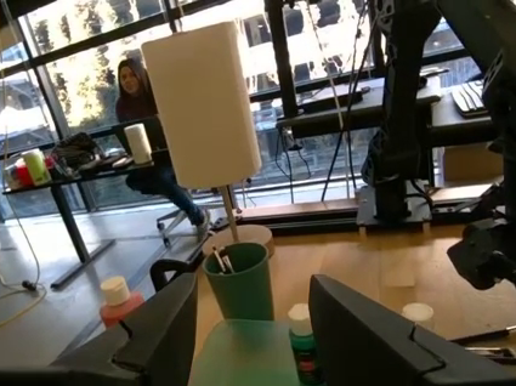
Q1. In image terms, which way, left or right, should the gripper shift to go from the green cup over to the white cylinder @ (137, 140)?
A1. Left.

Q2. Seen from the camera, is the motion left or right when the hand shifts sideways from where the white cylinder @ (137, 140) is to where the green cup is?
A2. Right.

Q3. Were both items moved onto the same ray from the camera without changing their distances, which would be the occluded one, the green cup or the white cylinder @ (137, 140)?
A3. The white cylinder.

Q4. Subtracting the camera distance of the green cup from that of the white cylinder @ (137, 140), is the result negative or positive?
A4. Positive.

